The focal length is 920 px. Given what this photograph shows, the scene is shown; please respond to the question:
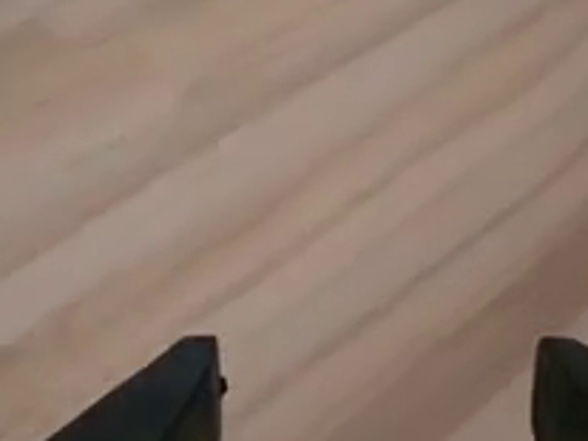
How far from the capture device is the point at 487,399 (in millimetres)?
328

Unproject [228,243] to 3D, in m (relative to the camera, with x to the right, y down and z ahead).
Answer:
(-0.024, 0.009, 0.347)

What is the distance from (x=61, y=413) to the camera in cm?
30.3

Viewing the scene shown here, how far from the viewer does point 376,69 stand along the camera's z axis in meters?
0.406

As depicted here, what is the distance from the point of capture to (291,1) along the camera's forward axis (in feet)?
1.376

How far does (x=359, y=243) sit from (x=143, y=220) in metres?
0.083

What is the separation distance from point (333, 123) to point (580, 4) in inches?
6.07

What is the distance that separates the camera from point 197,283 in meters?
0.336

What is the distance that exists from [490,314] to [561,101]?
0.390ft

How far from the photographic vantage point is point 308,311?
33.7 centimetres

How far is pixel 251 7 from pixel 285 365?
17.3 cm

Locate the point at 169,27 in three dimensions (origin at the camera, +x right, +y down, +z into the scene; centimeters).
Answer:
(-5.4, -8.4, 40.1)

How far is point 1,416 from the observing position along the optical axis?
30.0 centimetres

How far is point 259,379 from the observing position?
0.320m

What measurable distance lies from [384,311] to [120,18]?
172mm

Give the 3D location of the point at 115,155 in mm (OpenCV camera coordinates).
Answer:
(-70, -25, 361)

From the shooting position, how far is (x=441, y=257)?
35.8 centimetres

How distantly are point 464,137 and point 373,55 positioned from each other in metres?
0.056
